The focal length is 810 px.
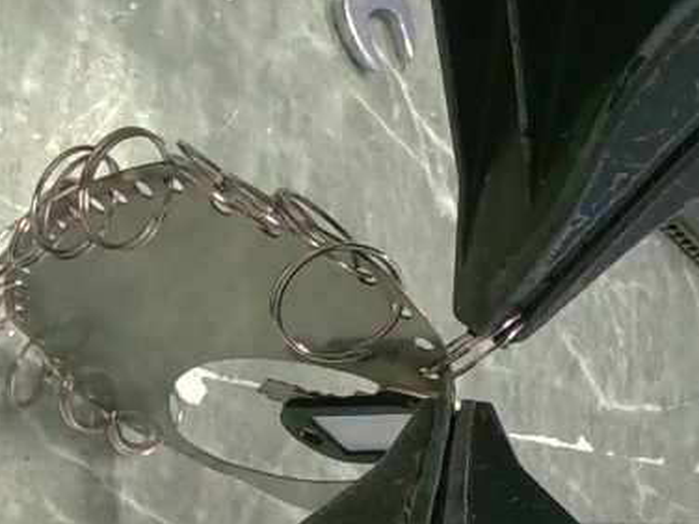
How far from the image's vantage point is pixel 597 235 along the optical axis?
0.445 ft

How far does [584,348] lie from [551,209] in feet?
1.305

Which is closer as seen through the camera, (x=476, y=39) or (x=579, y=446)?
(x=476, y=39)

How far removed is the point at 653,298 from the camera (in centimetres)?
59.0

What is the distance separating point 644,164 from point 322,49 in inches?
10.60

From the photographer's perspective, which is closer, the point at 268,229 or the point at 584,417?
the point at 268,229

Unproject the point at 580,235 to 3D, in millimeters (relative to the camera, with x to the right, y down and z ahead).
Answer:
(40, -5, 134)

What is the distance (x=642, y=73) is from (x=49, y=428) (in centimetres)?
22.5

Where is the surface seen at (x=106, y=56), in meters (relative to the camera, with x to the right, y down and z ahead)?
(-0.081, -0.070, 0.300)

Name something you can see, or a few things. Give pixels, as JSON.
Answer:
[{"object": "keyring", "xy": [229, 201]}]

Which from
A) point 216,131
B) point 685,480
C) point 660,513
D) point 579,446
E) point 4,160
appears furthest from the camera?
point 685,480

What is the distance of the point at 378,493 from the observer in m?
0.096

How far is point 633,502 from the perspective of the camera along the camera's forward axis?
53.5 centimetres

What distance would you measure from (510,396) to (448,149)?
14.1 centimetres

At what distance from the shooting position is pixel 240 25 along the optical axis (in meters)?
0.343

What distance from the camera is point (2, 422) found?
26.0cm

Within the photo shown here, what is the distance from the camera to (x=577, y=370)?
49.8 centimetres

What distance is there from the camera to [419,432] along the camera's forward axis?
12.1 cm
